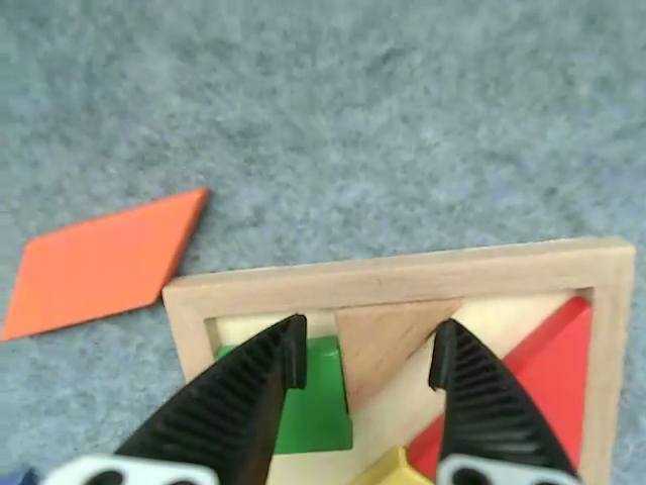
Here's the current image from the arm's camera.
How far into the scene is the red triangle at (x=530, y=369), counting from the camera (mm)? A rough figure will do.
123 mm
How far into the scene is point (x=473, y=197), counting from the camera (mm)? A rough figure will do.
117 mm
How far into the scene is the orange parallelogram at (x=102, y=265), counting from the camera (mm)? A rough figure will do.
121 mm
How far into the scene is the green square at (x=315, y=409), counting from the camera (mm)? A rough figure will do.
129 mm
